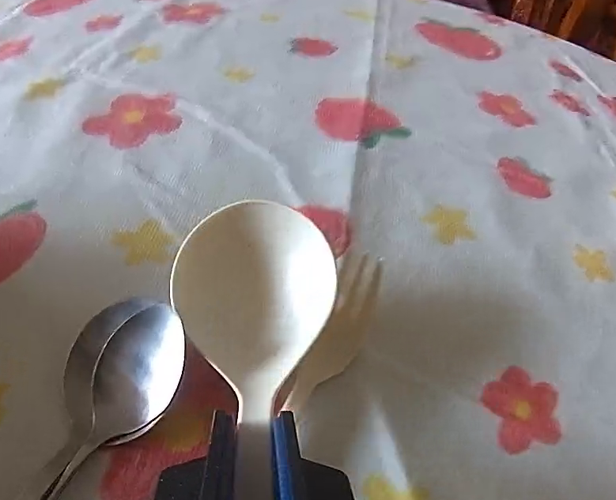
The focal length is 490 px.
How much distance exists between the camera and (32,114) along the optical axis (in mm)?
257

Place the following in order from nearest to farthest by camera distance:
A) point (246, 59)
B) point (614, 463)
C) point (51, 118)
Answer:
1. point (614, 463)
2. point (51, 118)
3. point (246, 59)

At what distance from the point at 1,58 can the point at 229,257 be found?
31.0cm

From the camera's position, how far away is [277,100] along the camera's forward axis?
0.28 meters

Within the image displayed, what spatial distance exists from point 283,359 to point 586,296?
0.499 ft

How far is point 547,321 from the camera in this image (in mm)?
190

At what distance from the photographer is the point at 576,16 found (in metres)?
0.49

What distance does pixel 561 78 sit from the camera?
371mm

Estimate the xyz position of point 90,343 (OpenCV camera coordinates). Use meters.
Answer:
(-0.070, 0.029, 0.145)

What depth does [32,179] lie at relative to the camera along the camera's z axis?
217mm

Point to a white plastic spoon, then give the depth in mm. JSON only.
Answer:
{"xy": [256, 281], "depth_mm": 157}

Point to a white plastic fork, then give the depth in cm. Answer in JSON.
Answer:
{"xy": [347, 321], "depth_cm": 17.7}

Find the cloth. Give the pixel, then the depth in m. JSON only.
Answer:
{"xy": [493, 250], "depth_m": 0.214}

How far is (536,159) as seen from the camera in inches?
10.70

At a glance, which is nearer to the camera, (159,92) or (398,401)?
(398,401)

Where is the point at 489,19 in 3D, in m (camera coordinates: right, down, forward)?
(0.194, -0.244, 0.446)

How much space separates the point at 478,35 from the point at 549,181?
0.21m

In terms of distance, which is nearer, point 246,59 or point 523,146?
point 523,146

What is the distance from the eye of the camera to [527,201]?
0.797ft

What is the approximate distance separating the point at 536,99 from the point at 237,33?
0.751 feet
